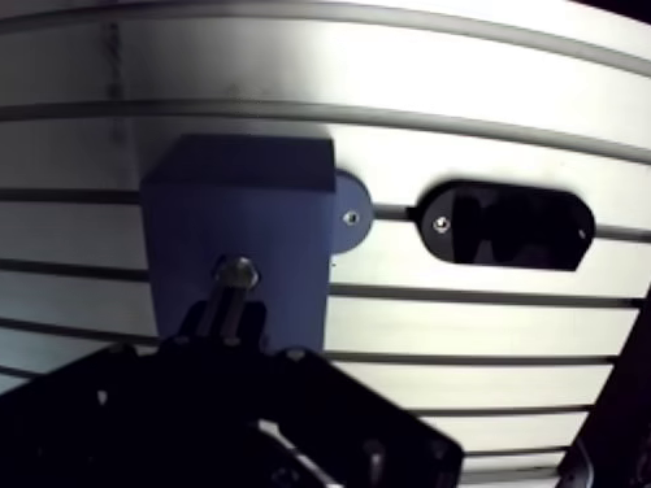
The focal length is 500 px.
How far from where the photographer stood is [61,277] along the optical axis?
280 mm

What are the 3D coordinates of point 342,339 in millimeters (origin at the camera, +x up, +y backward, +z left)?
(-58, -298, -10)

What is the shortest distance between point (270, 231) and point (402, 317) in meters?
0.132

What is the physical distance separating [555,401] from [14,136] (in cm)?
39.9

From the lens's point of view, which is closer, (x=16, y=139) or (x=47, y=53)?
(x=47, y=53)

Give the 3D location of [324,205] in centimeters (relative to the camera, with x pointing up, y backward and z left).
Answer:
(1.4, -18.2, 0.0)

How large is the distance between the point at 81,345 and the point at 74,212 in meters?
0.102

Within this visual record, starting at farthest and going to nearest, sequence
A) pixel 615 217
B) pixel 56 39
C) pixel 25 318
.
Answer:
pixel 25 318, pixel 615 217, pixel 56 39

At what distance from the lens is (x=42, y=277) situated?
0.280m

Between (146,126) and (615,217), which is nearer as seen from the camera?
(146,126)

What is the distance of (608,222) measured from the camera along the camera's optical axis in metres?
0.259

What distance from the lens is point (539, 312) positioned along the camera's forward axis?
0.950ft

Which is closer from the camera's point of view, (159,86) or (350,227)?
(159,86)

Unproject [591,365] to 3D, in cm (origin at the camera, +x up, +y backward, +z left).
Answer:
(-8.6, -31.4, -19.2)

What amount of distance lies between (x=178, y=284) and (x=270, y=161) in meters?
0.064

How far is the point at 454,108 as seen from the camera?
23.1cm

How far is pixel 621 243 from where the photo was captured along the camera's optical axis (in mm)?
266

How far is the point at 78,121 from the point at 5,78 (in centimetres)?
5.3

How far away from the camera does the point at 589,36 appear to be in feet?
0.690

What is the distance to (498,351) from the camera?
11.95 inches

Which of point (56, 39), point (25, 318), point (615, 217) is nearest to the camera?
point (56, 39)

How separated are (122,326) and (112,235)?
65 millimetres

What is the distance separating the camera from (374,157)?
0.245m
